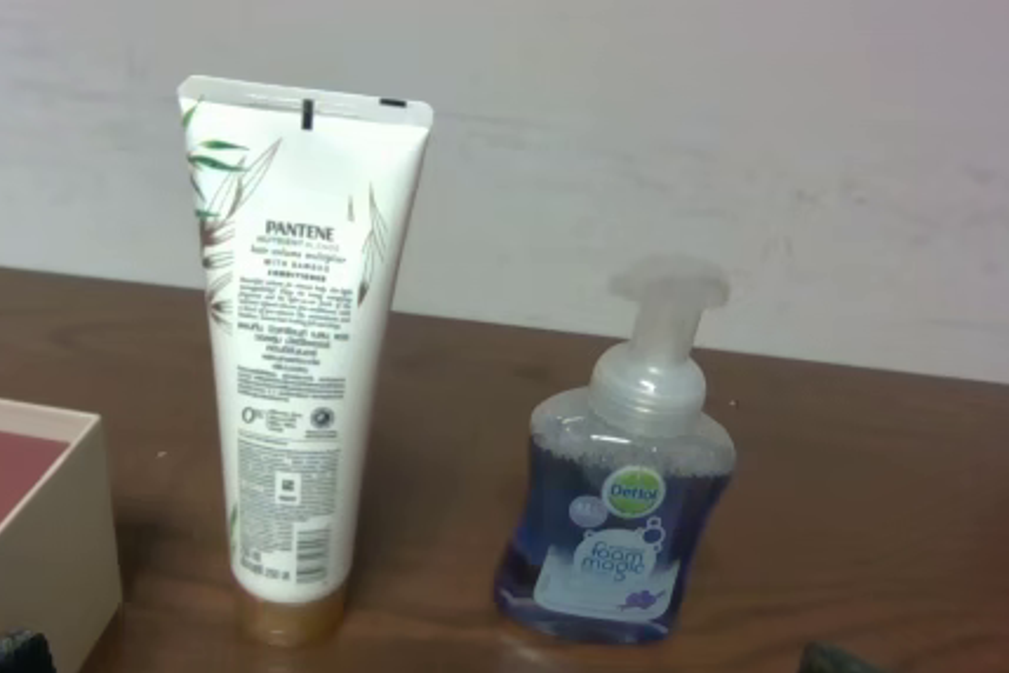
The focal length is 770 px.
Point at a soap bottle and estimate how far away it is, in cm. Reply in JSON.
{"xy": [631, 450], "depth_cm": 28.1}
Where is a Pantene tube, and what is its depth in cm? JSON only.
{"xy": [306, 156], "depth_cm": 22.9}
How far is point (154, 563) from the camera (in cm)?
34.7
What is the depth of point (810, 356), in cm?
61.5
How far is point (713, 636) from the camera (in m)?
0.346
